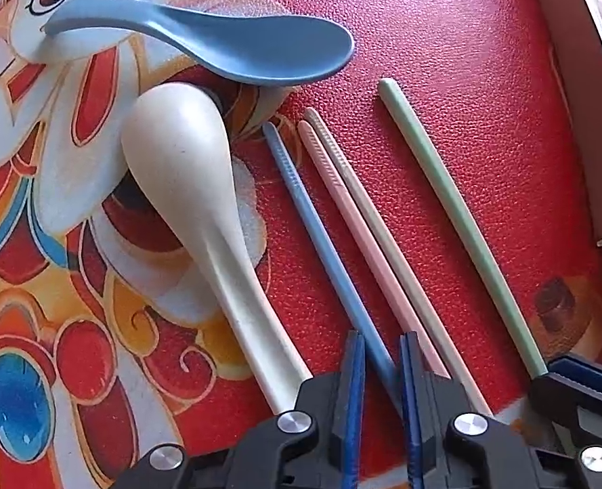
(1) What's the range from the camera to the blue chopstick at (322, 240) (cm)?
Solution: 13.8
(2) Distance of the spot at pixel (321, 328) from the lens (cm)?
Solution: 13.3
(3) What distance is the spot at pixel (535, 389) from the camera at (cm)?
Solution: 12.2
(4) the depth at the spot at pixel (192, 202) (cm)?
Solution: 12.7
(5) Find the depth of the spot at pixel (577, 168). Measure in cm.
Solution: 15.7
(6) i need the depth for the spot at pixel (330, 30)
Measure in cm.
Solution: 14.2
